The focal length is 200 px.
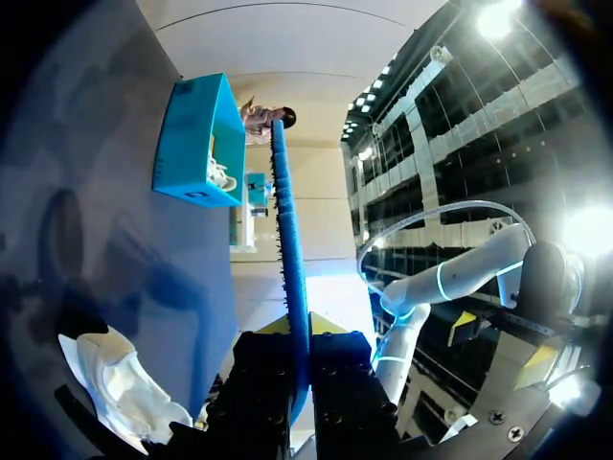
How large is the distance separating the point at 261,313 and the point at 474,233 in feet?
12.141

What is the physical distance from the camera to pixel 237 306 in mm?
2102

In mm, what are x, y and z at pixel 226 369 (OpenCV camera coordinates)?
(-943, 1628, 1925)

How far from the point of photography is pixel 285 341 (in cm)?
8.1

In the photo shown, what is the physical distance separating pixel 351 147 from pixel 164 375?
23.251ft

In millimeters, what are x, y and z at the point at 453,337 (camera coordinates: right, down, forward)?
(138, 95, 132)

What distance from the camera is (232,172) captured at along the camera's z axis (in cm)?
69.2

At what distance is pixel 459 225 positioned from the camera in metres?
3.040

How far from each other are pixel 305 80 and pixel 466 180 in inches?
131.76

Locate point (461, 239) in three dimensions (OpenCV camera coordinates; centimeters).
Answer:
(296.7, 8.1, 300.3)

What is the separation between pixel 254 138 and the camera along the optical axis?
1.666 m

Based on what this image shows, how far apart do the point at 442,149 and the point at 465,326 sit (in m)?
4.434

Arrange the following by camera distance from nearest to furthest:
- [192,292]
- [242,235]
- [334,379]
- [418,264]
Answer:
[334,379] < [192,292] < [242,235] < [418,264]

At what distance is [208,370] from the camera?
1.745 feet

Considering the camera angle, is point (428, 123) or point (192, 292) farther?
point (428, 123)

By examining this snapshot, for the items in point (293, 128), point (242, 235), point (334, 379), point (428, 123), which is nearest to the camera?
point (334, 379)

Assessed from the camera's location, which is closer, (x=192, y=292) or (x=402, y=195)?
(x=192, y=292)

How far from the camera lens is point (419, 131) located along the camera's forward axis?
3682 mm

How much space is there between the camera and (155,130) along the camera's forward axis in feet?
1.034

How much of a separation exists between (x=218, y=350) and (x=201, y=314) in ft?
0.745

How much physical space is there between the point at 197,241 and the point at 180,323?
0.276 metres

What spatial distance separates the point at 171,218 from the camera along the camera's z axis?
43.7 cm

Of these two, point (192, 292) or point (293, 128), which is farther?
point (293, 128)
